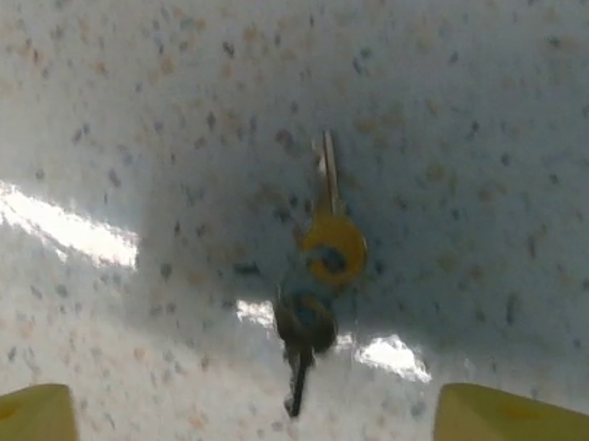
For the fingers to point straight at the small dull-metal key near (x=328, y=228), how much horizontal and vertical travel is needed? Right by 15 millimetres and up by 17 millimetres.
How far is the small dull-metal key near (x=328, y=228) beyond where the jaws currently end, along the gripper axis? About 32 millimetres.
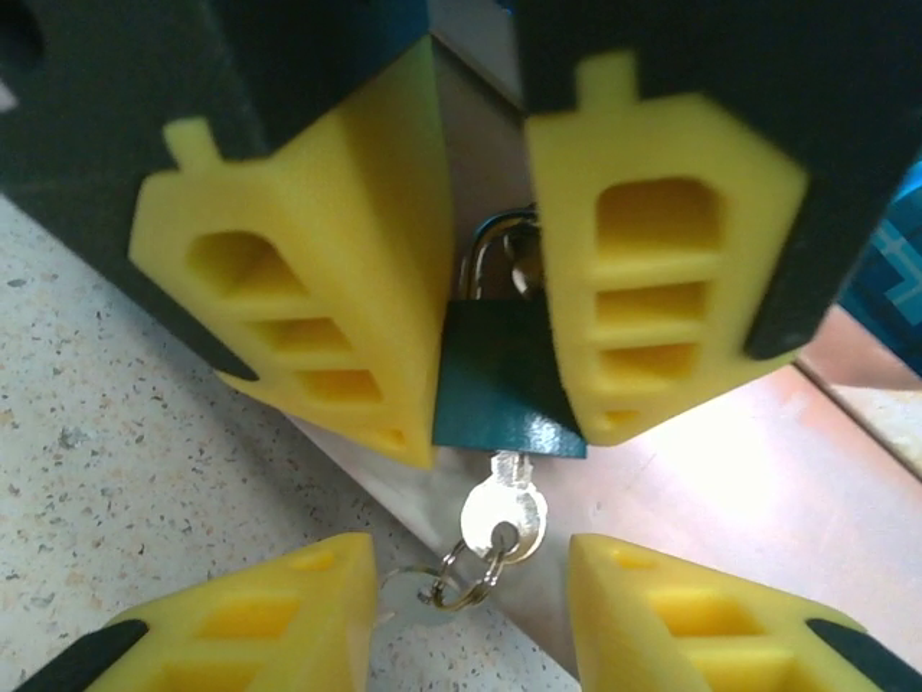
For the fingers to point straight at the padlock near (x=497, y=382), how much horizontal and vertical travel is needed? Right by 4 millimetres and up by 30 millimetres.
How far is the padlock near (x=497, y=382) beyond where the jaws currently end, along the gripper axis? About 6 millimetres.
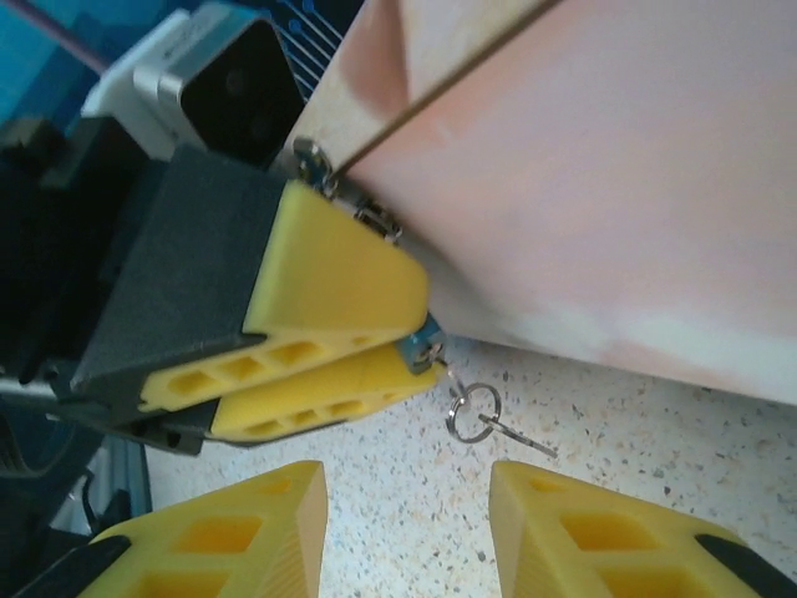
For the fingers to point straight at the tiny blue padlock near (x=425, y=340), how much horizontal and vertical travel is needed? Right by 4 millimetres and up by 16 millimetres.
How far is the tiny blue padlock near (x=425, y=340) beyond where the jaws currently end, along the gripper axis? About 28 millimetres.
